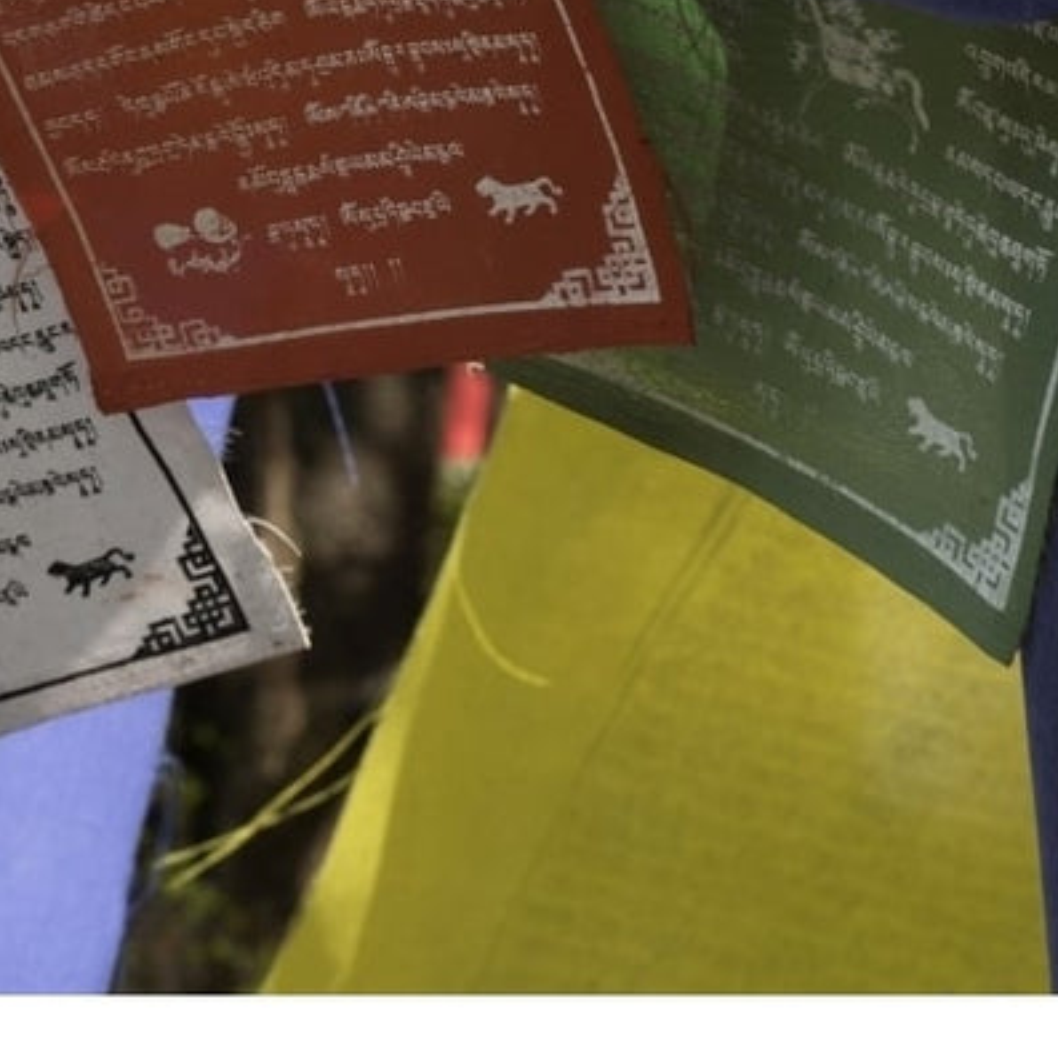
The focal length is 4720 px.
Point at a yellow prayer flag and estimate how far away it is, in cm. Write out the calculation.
Location: (672, 758)
Endpoints: (374, 736), (1030, 795)
Size in the image = √((1030 - 374)² + (795 - 736)²) = 659 px
True size ≈ 21.8 cm
Depth = focal length × true size / size in the image = 4720 × 21.8 / 659 = 156.1 cm
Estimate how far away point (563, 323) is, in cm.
126.2
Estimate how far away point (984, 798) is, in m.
1.548
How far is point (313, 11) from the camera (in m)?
1.234
